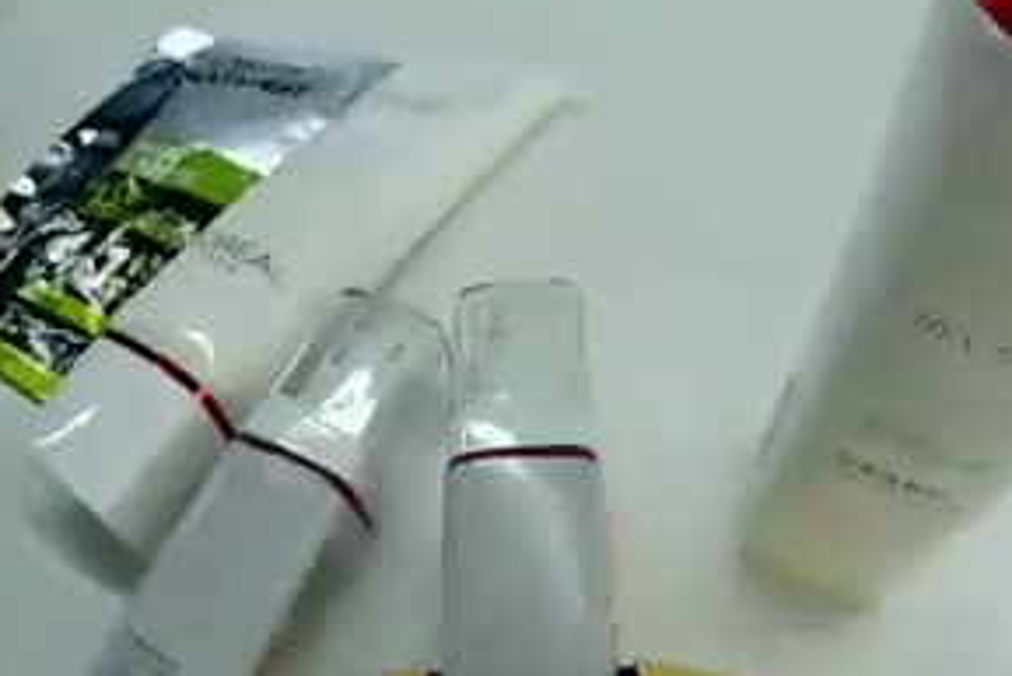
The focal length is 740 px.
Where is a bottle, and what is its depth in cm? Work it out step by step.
Pixel: (530, 656)
Endpoints: (442, 609), (607, 609)
Size in pixels = 607 - 442 = 165 px
Real size ≈ 2.6 cm
Distance from the camera = focal length * real size / size in pixels = 740 * 2.6 / 165 = 11.7 cm
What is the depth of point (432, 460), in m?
0.159
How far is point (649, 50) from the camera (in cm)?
25.4
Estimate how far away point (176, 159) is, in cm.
22.2
